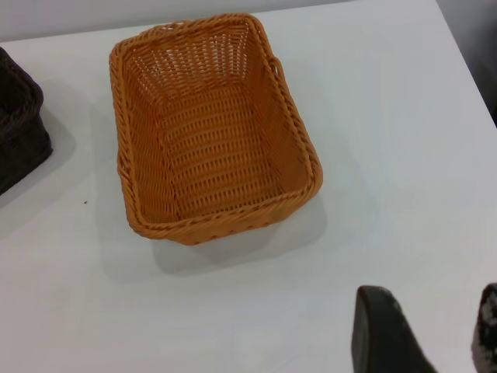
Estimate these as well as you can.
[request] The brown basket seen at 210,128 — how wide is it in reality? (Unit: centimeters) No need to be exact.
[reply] About 19 cm
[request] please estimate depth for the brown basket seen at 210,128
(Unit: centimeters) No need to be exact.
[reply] About 60 cm
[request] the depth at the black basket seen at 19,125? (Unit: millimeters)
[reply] About 532 mm
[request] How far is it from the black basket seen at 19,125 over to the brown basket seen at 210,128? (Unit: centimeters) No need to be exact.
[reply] About 22 cm
